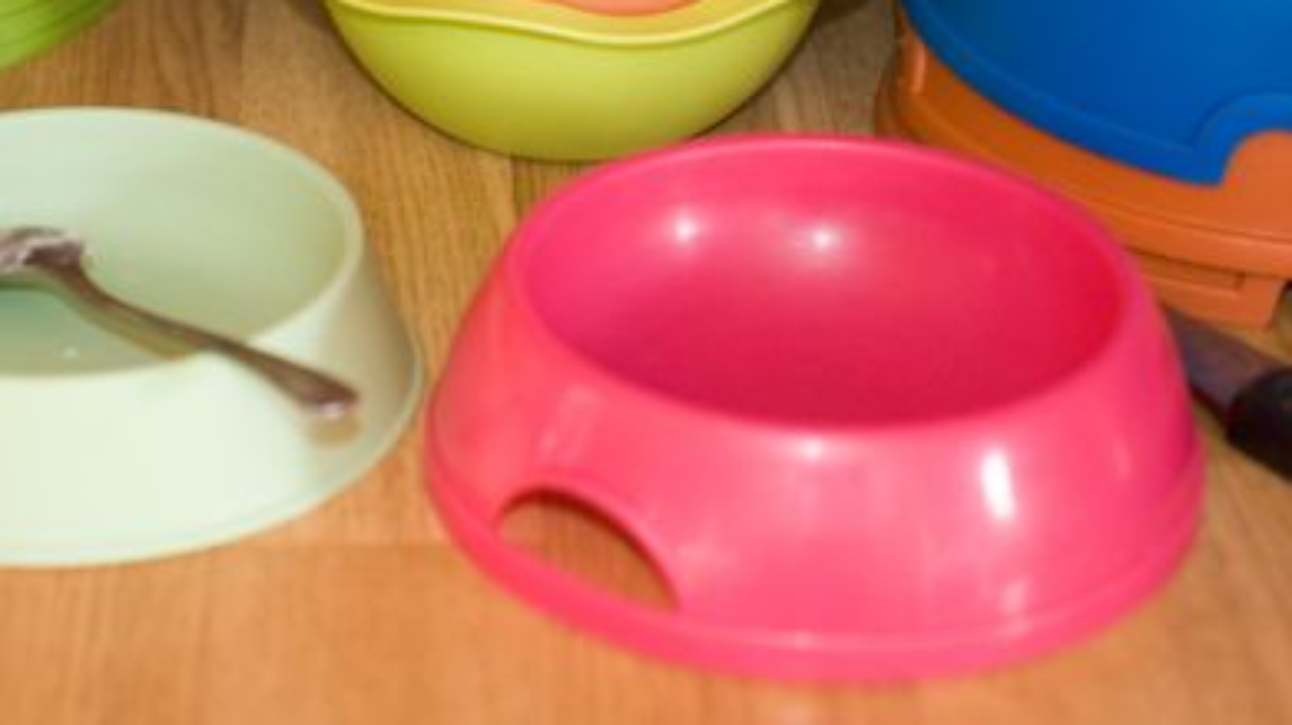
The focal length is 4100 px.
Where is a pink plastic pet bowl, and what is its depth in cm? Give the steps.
Pixel: (826, 408)
Opposite edges: (448, 369), (1197, 455)
Apparent size = sqrt((1197 - 448)^2 + (455 - 369)^2) = 754 px
Real size: about 19.0 cm
Depth = focal length * real size / apparent size = 4100 * 19.0 / 754 = 103.3 cm
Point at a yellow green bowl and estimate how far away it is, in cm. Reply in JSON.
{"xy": [591, 51], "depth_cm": 116.1}
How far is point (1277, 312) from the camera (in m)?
1.152
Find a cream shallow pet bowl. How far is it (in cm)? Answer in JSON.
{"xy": [51, 375], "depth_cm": 104.4}
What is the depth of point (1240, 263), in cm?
112.9
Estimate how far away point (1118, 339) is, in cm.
102.5
